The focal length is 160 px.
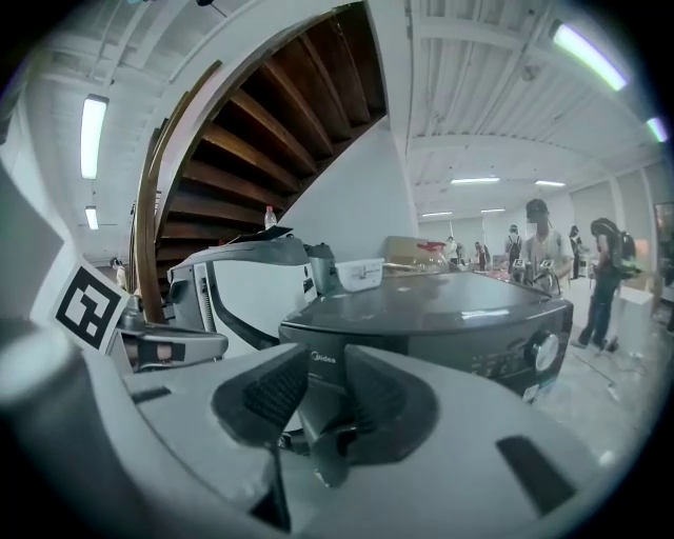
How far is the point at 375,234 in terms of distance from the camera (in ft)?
5.07

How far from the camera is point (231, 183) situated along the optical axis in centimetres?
102.2

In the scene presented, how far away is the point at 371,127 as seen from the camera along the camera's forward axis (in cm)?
133.8

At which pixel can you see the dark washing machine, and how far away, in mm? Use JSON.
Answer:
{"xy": [443, 315], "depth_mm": 228}

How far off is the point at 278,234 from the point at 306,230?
1.03 meters

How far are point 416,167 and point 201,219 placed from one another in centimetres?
335.0

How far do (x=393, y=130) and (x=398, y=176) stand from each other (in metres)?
0.57

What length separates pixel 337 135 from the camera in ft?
4.27

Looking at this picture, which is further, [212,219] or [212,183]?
[212,219]

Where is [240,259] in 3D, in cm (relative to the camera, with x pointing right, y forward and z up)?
(-30.1, 49.1, 3.3)

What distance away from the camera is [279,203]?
5.224 ft

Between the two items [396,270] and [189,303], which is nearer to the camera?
[189,303]

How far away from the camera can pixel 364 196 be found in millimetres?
1511

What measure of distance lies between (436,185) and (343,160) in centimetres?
279.6

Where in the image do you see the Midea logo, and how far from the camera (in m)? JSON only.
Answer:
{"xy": [323, 358], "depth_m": 0.255}

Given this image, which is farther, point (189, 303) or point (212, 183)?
point (212, 183)

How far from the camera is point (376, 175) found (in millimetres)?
1458

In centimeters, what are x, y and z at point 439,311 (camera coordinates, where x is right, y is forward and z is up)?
(19.5, 24.8, -7.5)

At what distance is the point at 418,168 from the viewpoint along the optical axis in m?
2.50
